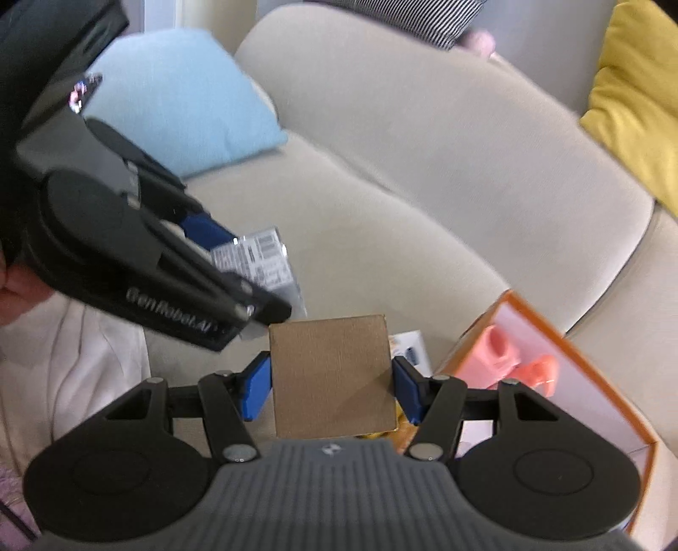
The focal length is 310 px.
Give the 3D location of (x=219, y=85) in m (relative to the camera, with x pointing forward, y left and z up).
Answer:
(0.445, 0.200, 0.354)

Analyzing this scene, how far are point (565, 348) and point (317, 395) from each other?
0.264 meters

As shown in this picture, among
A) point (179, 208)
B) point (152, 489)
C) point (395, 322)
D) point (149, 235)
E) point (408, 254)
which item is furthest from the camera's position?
point (408, 254)

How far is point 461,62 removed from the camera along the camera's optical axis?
405mm

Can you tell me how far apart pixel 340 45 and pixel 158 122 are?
38.8 centimetres

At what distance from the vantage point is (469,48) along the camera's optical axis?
1.404 ft

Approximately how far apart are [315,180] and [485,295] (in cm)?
32.7

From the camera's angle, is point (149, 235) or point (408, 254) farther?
point (408, 254)

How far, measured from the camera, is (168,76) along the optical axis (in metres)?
0.396

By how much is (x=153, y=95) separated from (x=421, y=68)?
1.504 feet

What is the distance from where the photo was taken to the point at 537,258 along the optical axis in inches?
16.60

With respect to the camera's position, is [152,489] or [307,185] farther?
[307,185]

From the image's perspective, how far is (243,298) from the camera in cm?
14.5

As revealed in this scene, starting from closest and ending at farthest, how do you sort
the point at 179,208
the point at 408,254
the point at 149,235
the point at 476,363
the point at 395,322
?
the point at 149,235
the point at 179,208
the point at 476,363
the point at 395,322
the point at 408,254

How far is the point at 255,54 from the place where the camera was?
62.1cm

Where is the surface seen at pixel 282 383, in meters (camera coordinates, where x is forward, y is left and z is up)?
(0.121, 0.020, -0.039)

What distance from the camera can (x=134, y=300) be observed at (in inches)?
3.88

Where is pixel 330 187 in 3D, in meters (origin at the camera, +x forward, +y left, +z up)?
(0.498, 0.004, 0.161)

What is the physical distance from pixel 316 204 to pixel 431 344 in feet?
0.864

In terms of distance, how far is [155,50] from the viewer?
1.277 feet

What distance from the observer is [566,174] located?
1.173 feet

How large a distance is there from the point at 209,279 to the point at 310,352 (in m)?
0.054

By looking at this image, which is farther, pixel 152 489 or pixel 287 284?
pixel 287 284
